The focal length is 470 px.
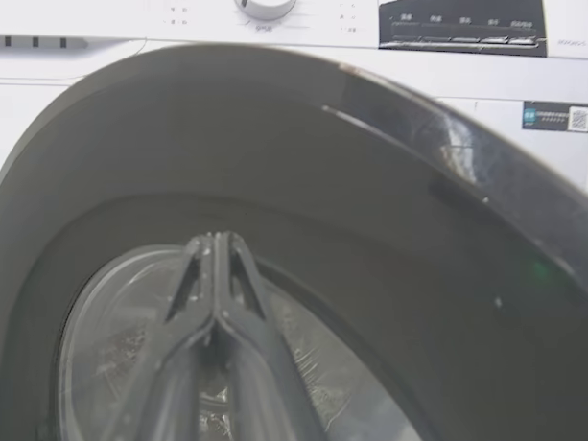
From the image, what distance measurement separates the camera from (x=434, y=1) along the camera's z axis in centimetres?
43.0

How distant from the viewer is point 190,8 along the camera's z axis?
1.261ft

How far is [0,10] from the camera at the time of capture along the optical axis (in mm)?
353

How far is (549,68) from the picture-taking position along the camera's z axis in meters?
0.452

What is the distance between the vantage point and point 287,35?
401 millimetres

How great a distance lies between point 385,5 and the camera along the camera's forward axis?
0.421 m

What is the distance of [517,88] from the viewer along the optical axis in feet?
1.467

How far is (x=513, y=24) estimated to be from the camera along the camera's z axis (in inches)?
17.51
